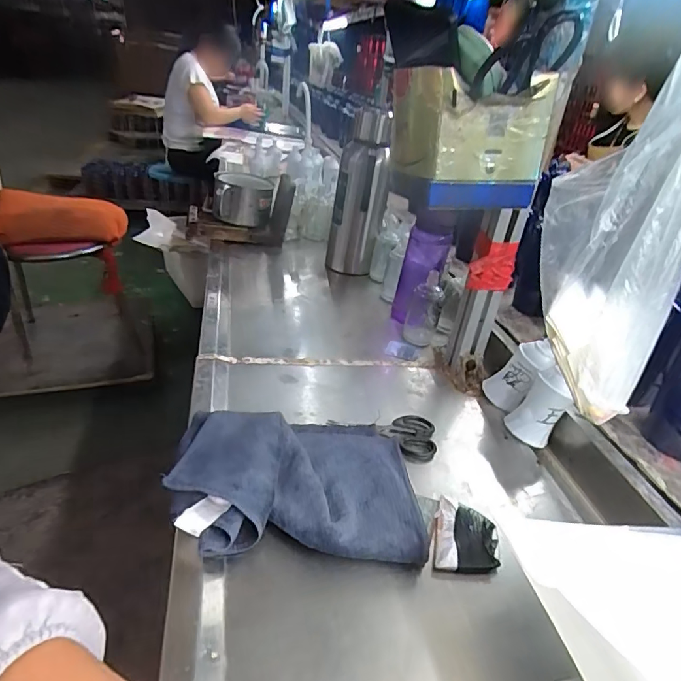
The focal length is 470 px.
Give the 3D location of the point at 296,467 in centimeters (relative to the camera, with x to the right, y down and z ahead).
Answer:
(-4.4, 12.7, 46.5)

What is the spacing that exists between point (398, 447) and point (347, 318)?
0.353 metres

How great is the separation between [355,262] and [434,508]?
627mm

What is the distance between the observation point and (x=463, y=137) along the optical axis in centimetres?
50.0

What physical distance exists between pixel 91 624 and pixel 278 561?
0.518ft

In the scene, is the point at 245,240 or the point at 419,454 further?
the point at 245,240

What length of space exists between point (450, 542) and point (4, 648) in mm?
348

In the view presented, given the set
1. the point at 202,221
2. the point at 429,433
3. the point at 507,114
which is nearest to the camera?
the point at 507,114

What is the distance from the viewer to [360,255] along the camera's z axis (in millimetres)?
1002

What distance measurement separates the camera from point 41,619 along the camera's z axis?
26.3 cm

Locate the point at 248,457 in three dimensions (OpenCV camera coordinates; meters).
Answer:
(-0.090, 0.115, 0.456)

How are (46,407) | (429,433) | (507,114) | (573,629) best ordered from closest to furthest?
(573,629), (507,114), (429,433), (46,407)

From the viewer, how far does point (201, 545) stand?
1.287ft

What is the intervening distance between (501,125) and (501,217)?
0.404 feet

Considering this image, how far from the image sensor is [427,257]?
31.89 inches

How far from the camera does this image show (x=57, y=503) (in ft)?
3.600

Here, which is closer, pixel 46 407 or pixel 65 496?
pixel 65 496

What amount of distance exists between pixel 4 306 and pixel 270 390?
3.536ft

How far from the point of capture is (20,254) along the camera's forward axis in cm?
134.9

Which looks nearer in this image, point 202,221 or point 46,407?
point 202,221

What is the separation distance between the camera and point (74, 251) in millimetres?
1376

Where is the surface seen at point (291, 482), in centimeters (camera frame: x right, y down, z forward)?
(-4.7, 13.8, 45.3)

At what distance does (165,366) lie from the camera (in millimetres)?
1518
